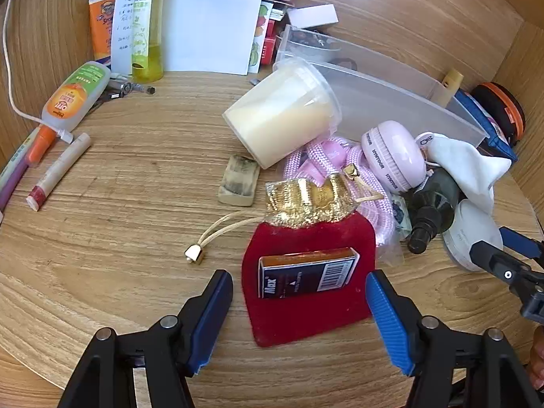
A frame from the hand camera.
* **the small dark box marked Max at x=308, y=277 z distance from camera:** 11.3 cm
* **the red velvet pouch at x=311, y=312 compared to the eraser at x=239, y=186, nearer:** the red velvet pouch
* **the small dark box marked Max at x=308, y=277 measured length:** 4.8 cm
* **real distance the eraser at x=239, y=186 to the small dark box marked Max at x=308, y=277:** 7.7 cm
